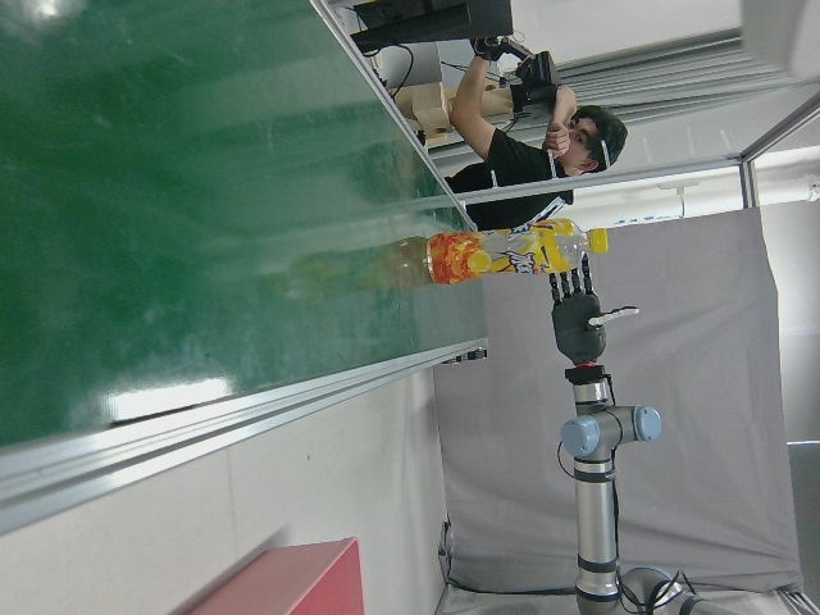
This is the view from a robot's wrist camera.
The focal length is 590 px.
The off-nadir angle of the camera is 78°.
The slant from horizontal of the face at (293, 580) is 86°.
